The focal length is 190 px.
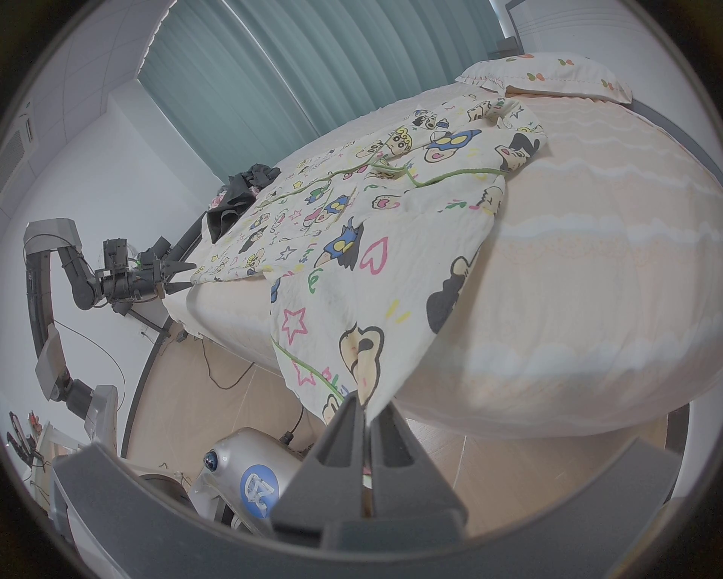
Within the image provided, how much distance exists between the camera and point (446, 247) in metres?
0.091

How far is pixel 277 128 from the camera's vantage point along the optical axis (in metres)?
1.443

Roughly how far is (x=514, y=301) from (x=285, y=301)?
148mm

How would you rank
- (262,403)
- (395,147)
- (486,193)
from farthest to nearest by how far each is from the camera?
(262,403)
(395,147)
(486,193)

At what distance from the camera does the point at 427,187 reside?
0.127 meters

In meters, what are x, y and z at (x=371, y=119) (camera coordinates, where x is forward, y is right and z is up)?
(0.687, 0.046, 0.748)

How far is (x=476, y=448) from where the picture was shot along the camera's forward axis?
31.5 centimetres

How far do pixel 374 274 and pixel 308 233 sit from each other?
0.132m

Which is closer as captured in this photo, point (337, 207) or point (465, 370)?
point (465, 370)

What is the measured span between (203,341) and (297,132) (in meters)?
1.942

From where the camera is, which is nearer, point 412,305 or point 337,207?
point 412,305

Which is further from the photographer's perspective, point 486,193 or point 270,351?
point 270,351

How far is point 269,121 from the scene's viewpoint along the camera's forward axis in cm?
138.4

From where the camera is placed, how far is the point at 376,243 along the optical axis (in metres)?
0.113

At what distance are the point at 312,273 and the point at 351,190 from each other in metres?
0.136

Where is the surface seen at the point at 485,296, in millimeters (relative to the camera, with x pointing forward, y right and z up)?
(91, 64, -3)

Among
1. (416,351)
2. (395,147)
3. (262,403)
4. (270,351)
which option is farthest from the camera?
(262,403)

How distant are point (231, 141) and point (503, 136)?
2642 millimetres

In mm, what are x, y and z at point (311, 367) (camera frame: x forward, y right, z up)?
(118, -32, -49)

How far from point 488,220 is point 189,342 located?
1.972 metres

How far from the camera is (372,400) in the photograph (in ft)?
0.242

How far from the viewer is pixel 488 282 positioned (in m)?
0.092

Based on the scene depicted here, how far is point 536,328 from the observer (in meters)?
0.071
